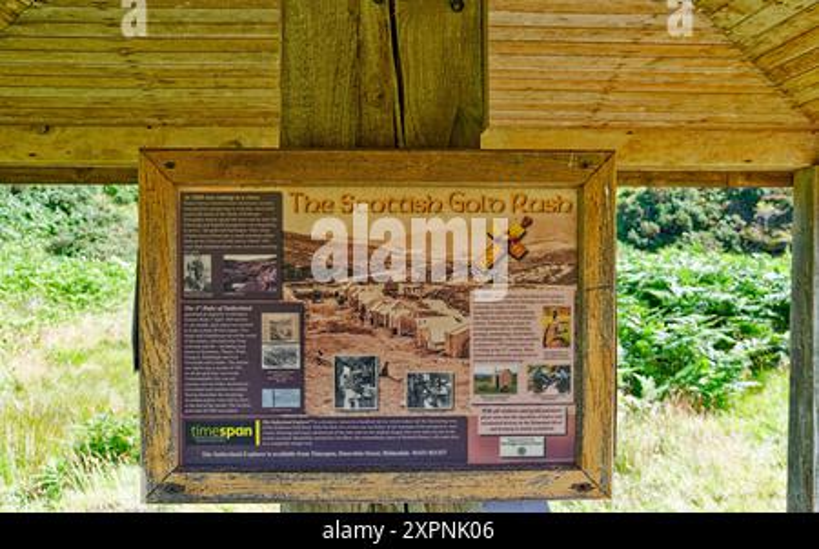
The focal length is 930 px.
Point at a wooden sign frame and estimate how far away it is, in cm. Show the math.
Location: (379, 171)
Edges: (139, 317), (612, 320)
Size in the image = sqrt((612 - 139)**2 + (320 - 317)**2) = 473 px
True size ~ 70.0 cm
Distance from the camera = focal length * true size / size in the image = 930 * 70.0 / 473 = 137.6 cm
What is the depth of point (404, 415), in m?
1.38
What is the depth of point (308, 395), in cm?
137.7
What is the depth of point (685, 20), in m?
1.97
